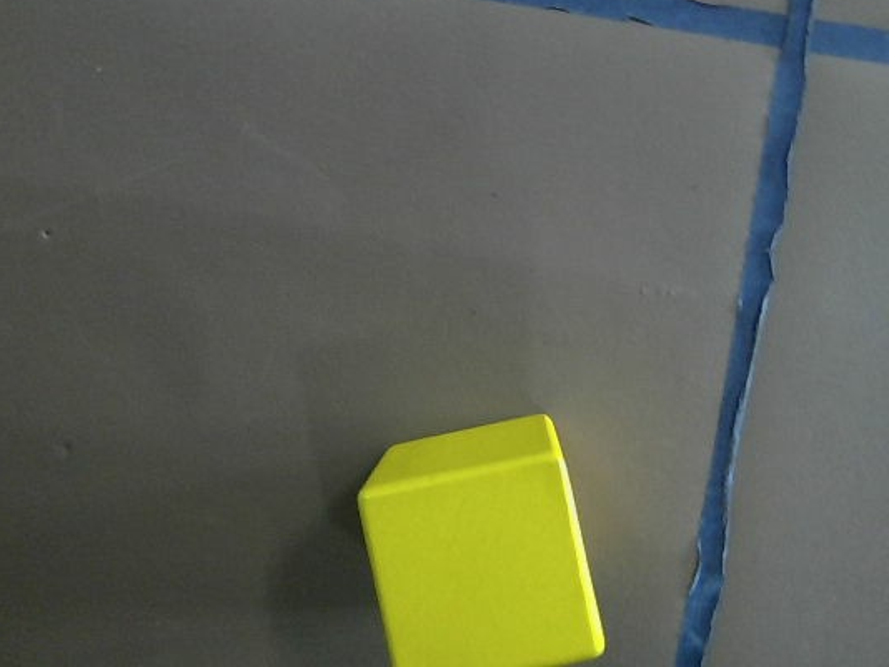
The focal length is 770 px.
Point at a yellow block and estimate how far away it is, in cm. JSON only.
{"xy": [483, 584], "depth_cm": 17.9}
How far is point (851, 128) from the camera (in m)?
0.23
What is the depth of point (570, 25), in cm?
23.1
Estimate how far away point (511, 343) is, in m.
0.23
